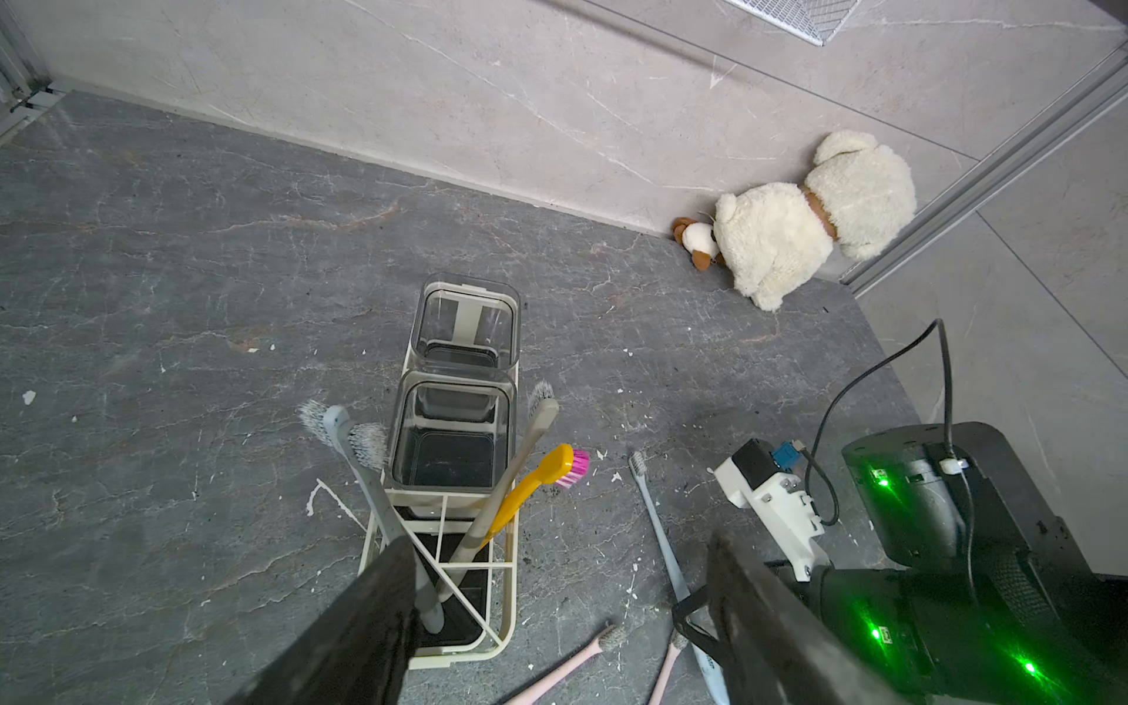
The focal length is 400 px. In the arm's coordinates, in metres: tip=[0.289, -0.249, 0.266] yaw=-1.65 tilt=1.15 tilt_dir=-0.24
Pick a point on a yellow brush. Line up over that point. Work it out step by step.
Yellow brush: pixel (561, 468)
Going straight down, the gripper lands at: (447, 626)
Offset right in the image ≈ 0.021 m
Offset up in the image ≈ 0.046 m
Image right, in the arm's axes = (cos(yaw), sin(yaw)) = (cos(-1.65), sin(-1.65)) = (-0.079, -0.997)
Image up, in the arm's axes = (-sin(yaw), cos(yaw)) = (0.997, -0.079)
Move = offset right · image right + offset up · image up = 0.021 · (-0.079, -0.997) + 0.046 · (0.997, -0.079) = (0.044, -0.025) m
Goal = tip + move = (0.289, -0.249) + (0.044, -0.025) = (0.333, -0.274) m
Length of the move = √(0.044² + (-0.025)²) = 0.051 m
Already lined up (within 0.02 m)? 0.051 ≥ 0.02, so no
